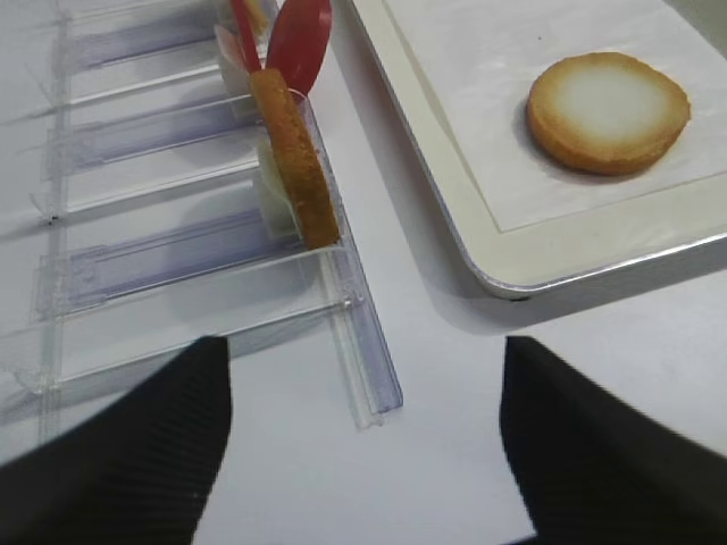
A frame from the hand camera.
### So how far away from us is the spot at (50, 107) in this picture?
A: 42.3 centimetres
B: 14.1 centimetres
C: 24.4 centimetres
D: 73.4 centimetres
A: 42.3 centimetres

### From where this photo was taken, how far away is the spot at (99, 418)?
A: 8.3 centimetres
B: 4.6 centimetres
A: 8.3 centimetres

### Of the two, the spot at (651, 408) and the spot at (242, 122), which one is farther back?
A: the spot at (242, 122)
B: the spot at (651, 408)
A: the spot at (242, 122)

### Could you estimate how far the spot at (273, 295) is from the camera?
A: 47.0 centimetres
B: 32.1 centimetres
B: 32.1 centimetres

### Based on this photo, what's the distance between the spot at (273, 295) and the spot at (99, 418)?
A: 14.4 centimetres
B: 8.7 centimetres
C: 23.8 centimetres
C: 23.8 centimetres

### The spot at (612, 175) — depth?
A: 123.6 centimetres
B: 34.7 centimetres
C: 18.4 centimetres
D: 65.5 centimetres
B: 34.7 centimetres

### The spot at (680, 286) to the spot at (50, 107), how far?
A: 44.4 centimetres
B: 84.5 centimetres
A: 44.4 centimetres

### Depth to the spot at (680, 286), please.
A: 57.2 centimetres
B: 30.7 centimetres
B: 30.7 centimetres

